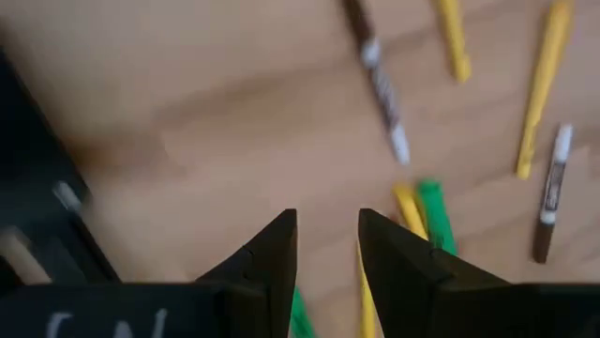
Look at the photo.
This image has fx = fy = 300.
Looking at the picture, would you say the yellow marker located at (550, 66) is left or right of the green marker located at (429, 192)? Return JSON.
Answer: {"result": "right"}
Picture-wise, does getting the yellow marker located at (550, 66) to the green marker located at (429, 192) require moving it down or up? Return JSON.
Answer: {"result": "down"}
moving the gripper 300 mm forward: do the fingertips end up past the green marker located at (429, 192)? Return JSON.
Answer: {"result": true}
